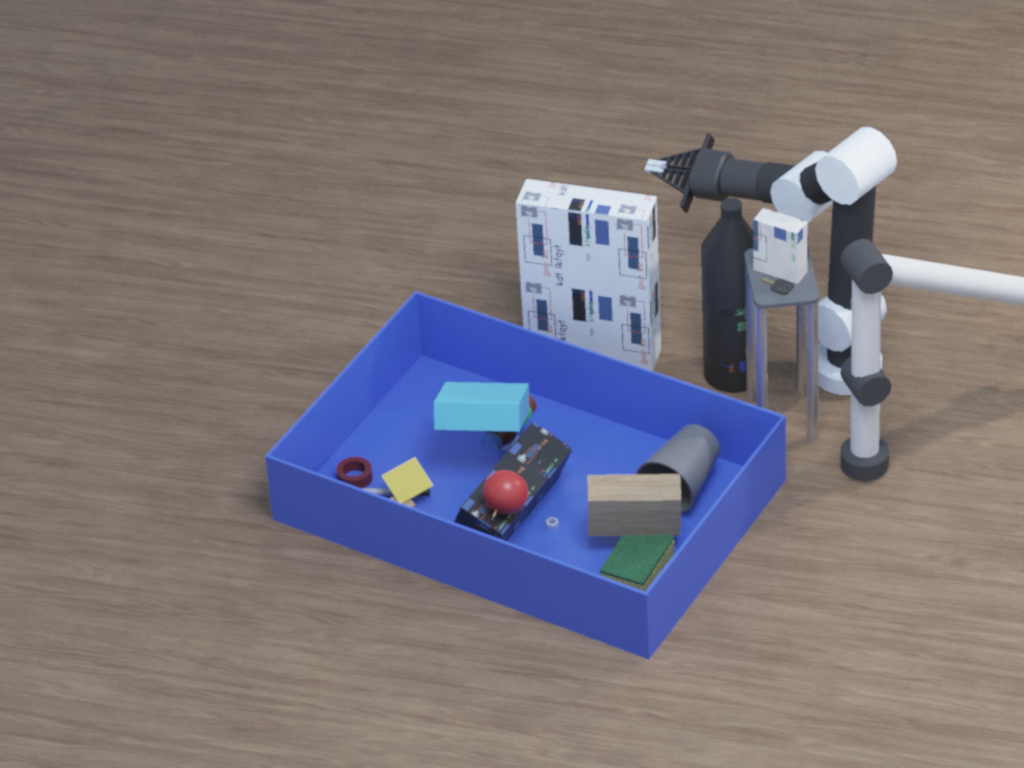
If I'm looking through this camera, how far away is point x=656, y=475? [m] Round it. Return JSON.
Answer:
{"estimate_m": 5.3}
So how far away from us is the tile near x=407, y=480 in this picture? [m] Round it. Return JSON.
Answer:
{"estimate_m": 5.5}
How far does the box near x=535, y=469 lie from the point of view of this shot? [m] Round it. Return JSON.
Answer:
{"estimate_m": 5.4}
